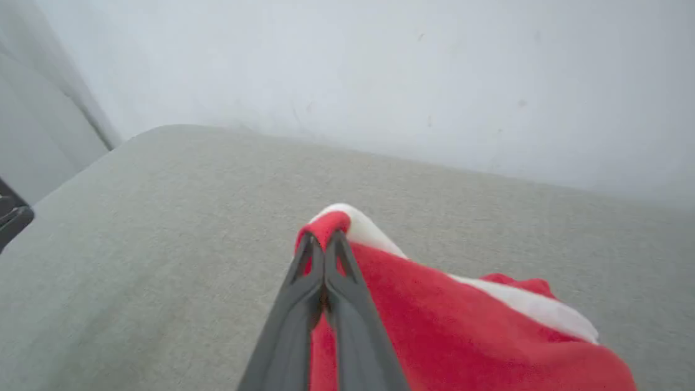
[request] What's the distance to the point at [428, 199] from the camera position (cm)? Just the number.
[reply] 34.7
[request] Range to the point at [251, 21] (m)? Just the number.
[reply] 0.521
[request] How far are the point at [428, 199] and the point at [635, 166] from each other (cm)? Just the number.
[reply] 33.8
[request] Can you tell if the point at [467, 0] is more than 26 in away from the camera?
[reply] No.
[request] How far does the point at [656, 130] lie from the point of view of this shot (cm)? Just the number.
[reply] 41.0
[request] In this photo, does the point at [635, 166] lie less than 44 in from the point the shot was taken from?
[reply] Yes.
